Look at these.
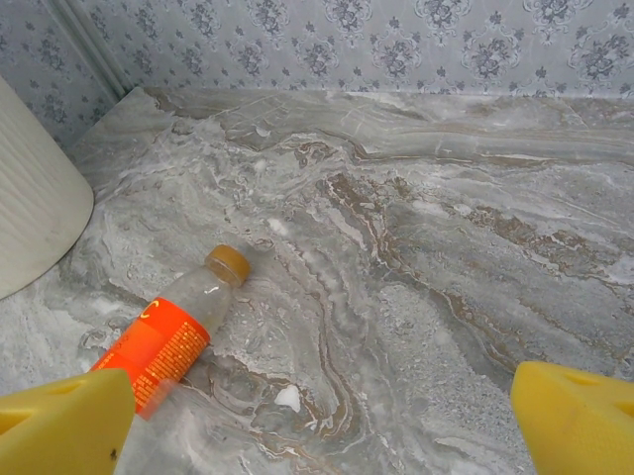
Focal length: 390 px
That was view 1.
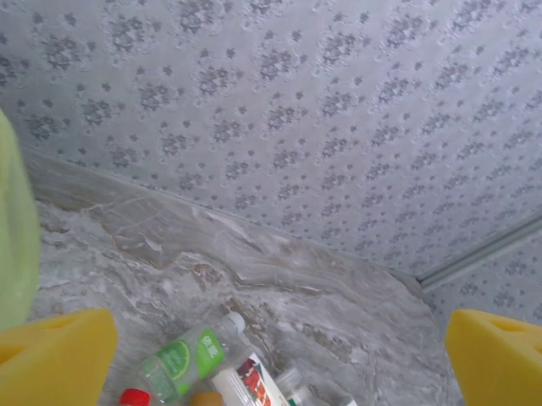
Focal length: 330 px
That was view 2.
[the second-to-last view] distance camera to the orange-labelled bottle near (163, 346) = 11 inches.
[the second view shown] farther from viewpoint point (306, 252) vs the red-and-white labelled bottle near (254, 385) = Point (306, 252).
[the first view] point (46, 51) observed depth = 25 inches.
